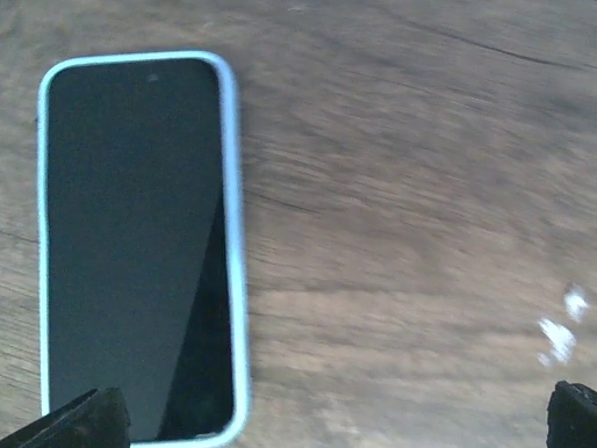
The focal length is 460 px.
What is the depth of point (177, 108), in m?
0.176
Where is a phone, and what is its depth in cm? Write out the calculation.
Location: (142, 279)
Edges: (39, 255), (242, 250)
Span in the image = sqrt((242 - 39)**2 + (255 - 250)**2) = 203 px
True span ~ 7.8 cm
Depth = focal length * true span / span in the image = 460 * 7.8 / 203 = 17.7 cm
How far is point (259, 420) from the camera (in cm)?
17.8
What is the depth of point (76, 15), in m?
0.193
